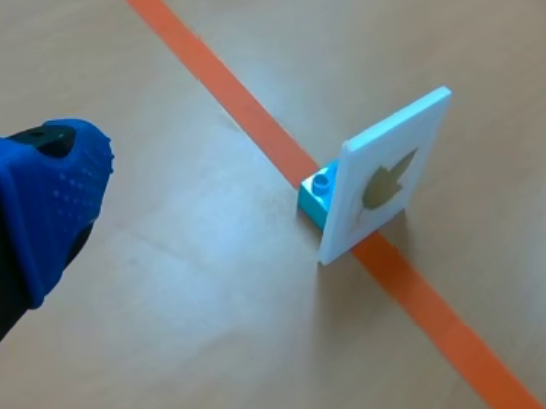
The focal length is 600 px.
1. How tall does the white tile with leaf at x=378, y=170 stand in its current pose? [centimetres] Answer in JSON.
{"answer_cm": 9.1}
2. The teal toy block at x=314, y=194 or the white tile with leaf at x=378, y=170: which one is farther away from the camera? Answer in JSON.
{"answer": "teal toy block"}
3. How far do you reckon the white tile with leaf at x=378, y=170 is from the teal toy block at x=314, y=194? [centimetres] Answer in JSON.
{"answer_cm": 5.2}
